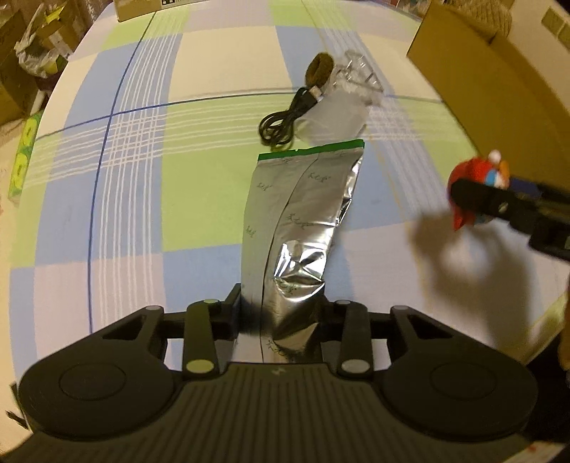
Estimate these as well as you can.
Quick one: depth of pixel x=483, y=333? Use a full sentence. Seen from the camera, pixel x=483, y=333 lies at a depth of 7.8 in.
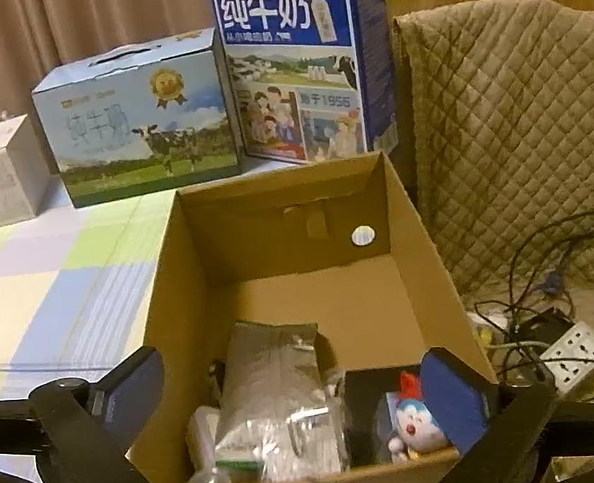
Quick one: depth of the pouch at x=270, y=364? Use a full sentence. Seen from the camera, the pouch at x=270, y=364 lies at a depth of 16.4 in.
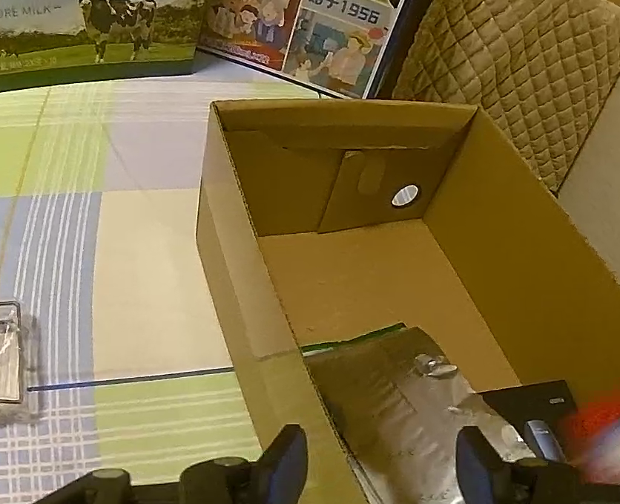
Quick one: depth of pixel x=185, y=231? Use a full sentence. Seen from the camera, pixel x=185, y=231 lies at a depth of 16.9 in.
